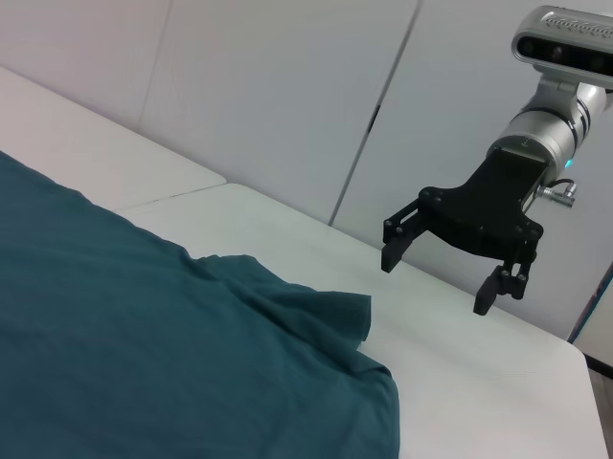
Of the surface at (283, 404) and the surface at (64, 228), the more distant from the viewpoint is the surface at (64, 228).
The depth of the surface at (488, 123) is 82 centimetres.
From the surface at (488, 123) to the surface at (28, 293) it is 62 centimetres.
